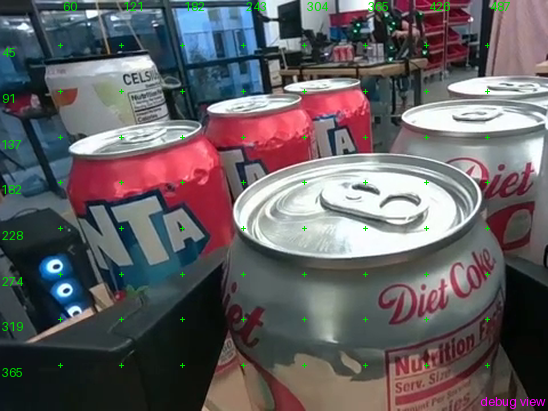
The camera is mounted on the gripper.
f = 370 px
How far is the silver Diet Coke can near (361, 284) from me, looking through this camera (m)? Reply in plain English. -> Roughly 0.07 m from the viewpoint.
